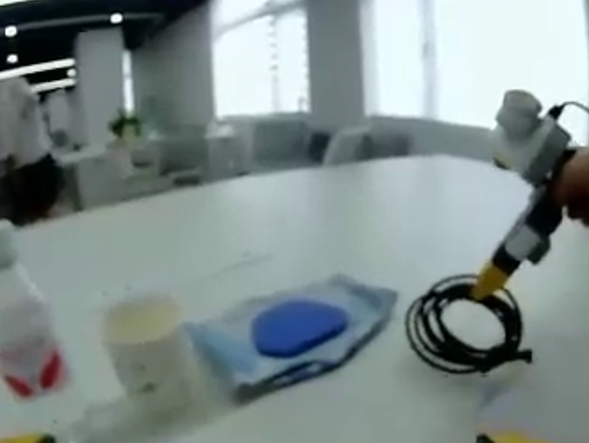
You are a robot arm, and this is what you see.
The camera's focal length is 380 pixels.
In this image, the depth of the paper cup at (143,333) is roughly 26.8 cm.
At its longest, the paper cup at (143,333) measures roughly 9.3 cm.
